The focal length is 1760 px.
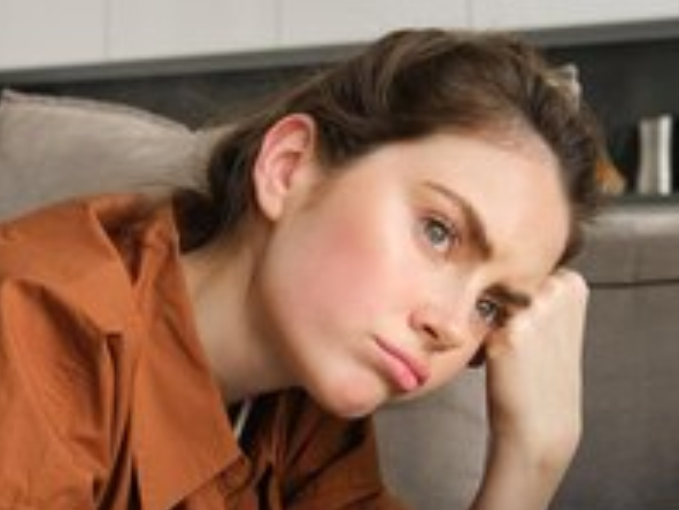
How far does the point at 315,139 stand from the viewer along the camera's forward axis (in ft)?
3.67

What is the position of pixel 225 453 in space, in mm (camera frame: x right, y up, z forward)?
(-69, -119, 1066)

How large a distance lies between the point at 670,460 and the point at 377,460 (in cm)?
24

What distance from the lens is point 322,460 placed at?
1.28 metres

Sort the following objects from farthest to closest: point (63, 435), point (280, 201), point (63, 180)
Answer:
point (63, 180) > point (280, 201) > point (63, 435)

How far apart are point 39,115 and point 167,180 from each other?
0.21 meters

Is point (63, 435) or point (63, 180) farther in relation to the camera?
point (63, 180)

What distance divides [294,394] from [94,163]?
41 cm

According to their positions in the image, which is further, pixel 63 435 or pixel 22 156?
pixel 22 156

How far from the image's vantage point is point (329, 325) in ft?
3.43

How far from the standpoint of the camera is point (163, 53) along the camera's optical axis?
17.4 ft

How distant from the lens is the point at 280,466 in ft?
4.16

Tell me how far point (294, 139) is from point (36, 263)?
8.3 inches

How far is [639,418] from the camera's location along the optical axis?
143cm

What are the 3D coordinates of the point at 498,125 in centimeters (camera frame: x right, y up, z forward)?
(9, 8, 110)

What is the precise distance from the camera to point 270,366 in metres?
1.14

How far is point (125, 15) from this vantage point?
5329 mm

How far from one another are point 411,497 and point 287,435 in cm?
19

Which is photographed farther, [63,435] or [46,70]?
[46,70]

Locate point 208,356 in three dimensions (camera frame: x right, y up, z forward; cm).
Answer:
(-8, -6, 111)

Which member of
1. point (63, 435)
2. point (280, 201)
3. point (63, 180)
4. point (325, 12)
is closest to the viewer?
point (63, 435)

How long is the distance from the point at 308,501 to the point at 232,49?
408 centimetres

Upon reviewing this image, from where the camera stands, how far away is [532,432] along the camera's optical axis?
1.19m
